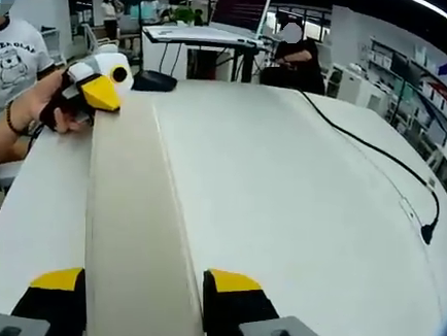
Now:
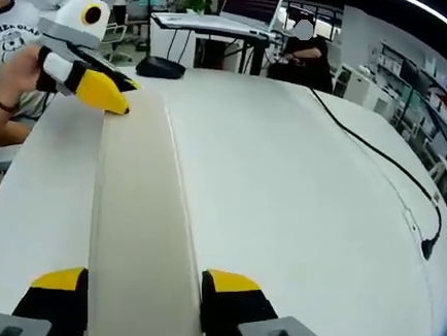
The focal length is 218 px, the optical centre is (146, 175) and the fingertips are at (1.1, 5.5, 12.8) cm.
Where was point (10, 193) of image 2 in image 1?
[15, 206]
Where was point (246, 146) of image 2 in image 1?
[238, 152]
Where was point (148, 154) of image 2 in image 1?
[141, 162]
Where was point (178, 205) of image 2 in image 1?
[171, 207]
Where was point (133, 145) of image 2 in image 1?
[126, 156]
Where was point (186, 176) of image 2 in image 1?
[180, 183]
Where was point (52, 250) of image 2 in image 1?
[54, 256]
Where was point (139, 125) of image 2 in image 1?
[132, 137]
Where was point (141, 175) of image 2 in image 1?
[134, 182]
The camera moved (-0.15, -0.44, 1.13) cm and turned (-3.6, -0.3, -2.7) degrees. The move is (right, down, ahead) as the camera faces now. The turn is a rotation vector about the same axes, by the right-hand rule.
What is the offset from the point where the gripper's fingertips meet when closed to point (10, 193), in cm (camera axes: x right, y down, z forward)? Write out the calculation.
Match in image 1: (15, 206)
Lens distortion: too large to triangulate
Depth ~ 18.6 cm
Right of the camera ~ -13.5 cm
Down from the camera ~ 1.8 cm
From the fingertips = (right, down, depth) - fingertips = (-13.5, 1.8, 18.6) - (1.1, 5.5, 12.8) = (-14.6, -3.7, 5.8) cm
Would the fingertips close on that exact spot? no
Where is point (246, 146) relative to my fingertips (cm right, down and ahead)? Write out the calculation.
Match in image 1: (238, 152)
Lens distortion: small
With the camera's turn undone = (238, 152) rotated by (3.6, 0.3, 2.7) degrees = (241, 142)
Disparity in x = 241 - 246 = -5 px, too small to triangulate
Depth ~ 24.4 cm
Right of the camera ~ 12.2 cm
Down from the camera ~ -3.4 cm
From the fingertips = (right, down, depth) - fingertips = (12.2, -3.4, 24.4) - (1.1, 5.5, 12.8) = (11.1, -8.9, 11.6) cm
Would the fingertips close on that exact spot? no
